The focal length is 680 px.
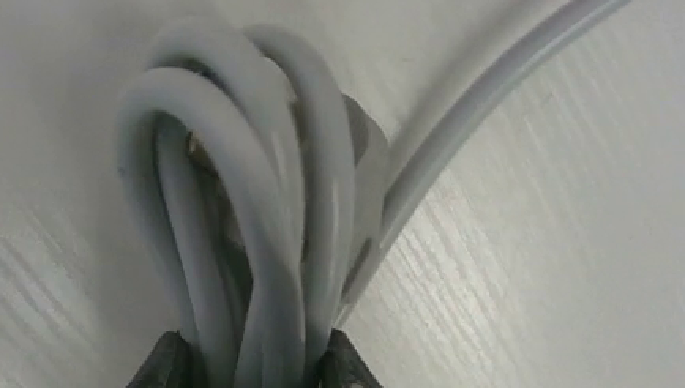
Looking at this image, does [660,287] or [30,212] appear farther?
[660,287]

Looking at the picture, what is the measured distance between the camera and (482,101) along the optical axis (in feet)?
0.507

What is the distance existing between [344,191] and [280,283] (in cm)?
2.1

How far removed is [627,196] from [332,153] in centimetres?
8.4

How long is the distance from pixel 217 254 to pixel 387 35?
60 millimetres

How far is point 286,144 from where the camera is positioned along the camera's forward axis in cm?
11.4

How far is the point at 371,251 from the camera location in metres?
0.148

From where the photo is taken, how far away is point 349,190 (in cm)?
12.6

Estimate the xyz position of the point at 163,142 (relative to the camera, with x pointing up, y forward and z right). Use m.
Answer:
(0.009, 0.120, -0.032)

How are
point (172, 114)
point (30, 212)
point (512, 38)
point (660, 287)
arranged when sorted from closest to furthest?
point (172, 114) < point (30, 212) < point (512, 38) < point (660, 287)

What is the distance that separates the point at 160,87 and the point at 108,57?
1.17 inches

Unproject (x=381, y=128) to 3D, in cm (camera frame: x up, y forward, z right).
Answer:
(1.4, 15.1, 0.8)

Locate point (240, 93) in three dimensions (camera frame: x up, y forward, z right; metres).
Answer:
(0.016, 0.111, -0.017)

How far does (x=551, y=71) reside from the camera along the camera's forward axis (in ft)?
0.525

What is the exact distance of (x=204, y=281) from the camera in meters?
0.124

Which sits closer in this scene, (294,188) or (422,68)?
(294,188)

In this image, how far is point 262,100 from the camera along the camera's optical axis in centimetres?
11.2

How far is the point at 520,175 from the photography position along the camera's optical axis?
162 millimetres

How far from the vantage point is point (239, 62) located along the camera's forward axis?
11.2 centimetres

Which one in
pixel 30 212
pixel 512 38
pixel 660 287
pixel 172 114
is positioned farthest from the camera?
pixel 660 287

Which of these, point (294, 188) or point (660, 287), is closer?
point (294, 188)

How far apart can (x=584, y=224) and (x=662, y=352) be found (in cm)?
4.3

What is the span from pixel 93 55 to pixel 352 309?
78 mm
